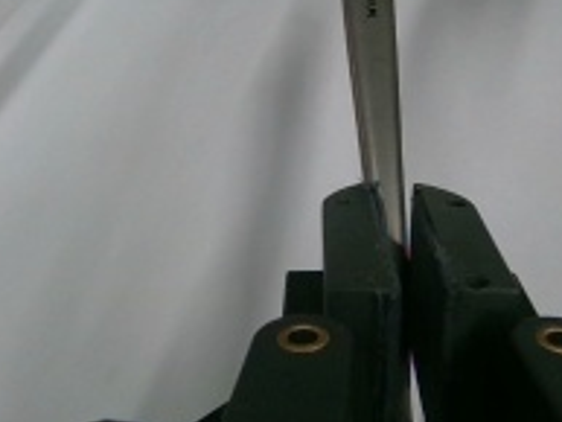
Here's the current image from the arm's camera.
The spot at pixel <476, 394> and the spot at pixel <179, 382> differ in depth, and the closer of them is the spot at pixel <476, 394>.
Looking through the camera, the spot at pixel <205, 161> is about 7 in away.
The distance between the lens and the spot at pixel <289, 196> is 7 in.
